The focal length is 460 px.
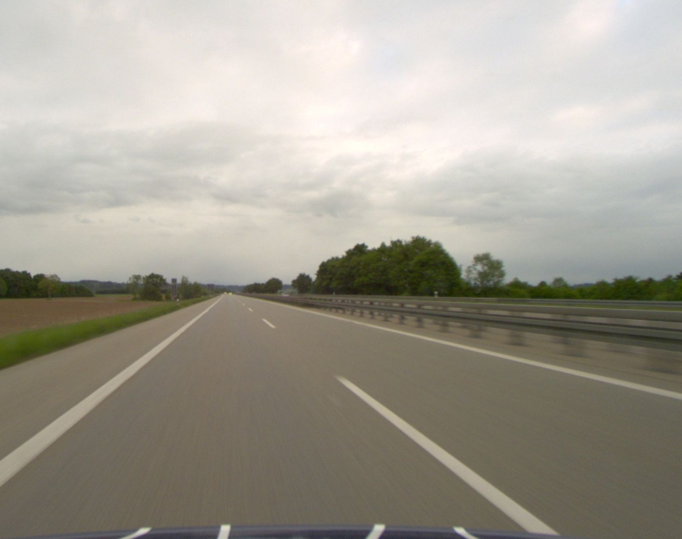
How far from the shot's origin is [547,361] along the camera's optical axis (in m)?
11.3

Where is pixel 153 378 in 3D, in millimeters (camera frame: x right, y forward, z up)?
(-3662, 8280, -2147)

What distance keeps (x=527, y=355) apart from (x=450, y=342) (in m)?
2.43

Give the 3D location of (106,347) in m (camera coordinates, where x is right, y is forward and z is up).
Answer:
(-7.45, 13.12, -2.46)

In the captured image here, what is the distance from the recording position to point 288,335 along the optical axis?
54.5 feet

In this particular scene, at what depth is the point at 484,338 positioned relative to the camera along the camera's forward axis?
16.8m

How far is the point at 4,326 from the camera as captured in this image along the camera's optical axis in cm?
4148

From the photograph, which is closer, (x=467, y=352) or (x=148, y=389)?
(x=148, y=389)

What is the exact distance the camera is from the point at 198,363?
1000 cm

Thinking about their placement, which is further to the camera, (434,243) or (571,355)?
(434,243)

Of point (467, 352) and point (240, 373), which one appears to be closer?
point (240, 373)

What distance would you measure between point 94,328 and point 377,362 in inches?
464

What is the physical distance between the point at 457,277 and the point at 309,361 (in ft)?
190

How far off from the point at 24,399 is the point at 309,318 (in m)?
19.8

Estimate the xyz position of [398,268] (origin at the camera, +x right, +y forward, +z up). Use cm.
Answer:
(807, 7625, 1)

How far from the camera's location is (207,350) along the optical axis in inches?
486

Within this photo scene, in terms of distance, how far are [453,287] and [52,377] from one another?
62.5m

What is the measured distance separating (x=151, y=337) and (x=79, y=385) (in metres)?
8.84

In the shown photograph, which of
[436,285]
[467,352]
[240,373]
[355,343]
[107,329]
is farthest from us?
[436,285]

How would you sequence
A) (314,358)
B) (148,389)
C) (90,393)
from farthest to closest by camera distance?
(314,358)
(148,389)
(90,393)

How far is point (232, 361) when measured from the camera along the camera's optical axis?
34.7ft

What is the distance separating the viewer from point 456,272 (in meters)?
67.4

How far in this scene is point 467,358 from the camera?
11.3 metres
